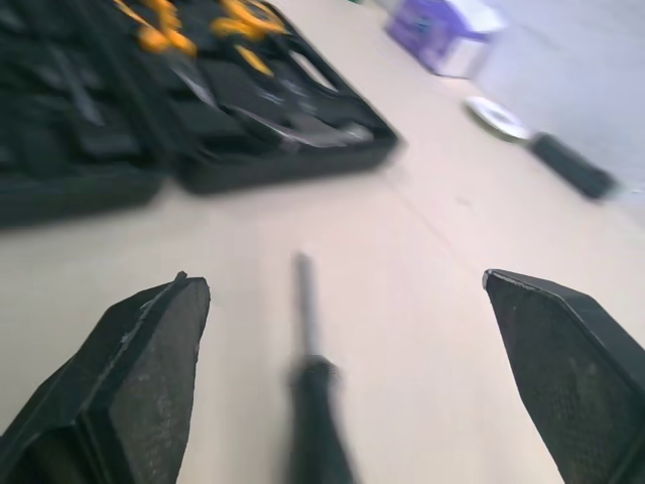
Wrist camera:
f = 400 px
Determine the distance from the surface at (x=271, y=90) to the surface at (x=89, y=102). I need it in centimeters. Use a full sentence.

In the real scene, the surface at (x=271, y=90) and the surface at (x=89, y=102) are separated by 12.4 cm, point to point.

Give the depth of the surface at (x=256, y=309) relative to the camera. I need it in centimeters. Use a full sentence.

In this image, the depth of the surface at (x=256, y=309) is roughly 19.6 cm.

What's the spatial distance between the surface at (x=120, y=156) and the surface at (x=256, y=309)? I need it in centimeters. Reply in plain English.

Straight-line distance, the surface at (x=120, y=156) to the surface at (x=256, y=309): 10.9 cm.

Farther one, the surface at (x=271, y=90) or the surface at (x=89, y=102)? Use a full sentence.

As for the surface at (x=271, y=90) and the surface at (x=89, y=102), the farther away is the surface at (x=271, y=90).

